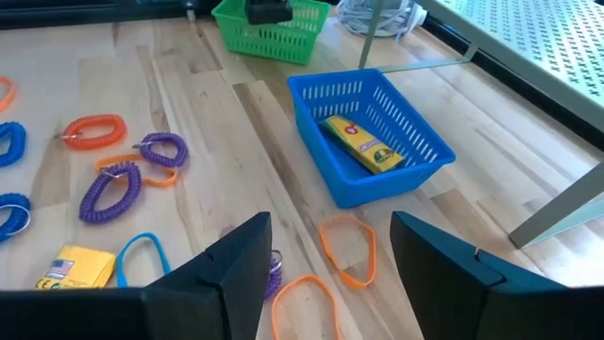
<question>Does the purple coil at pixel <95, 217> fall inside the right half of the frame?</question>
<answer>No</answer>
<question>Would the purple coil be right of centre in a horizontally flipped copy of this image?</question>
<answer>Yes</answer>
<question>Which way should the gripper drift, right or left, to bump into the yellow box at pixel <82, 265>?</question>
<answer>Left</answer>
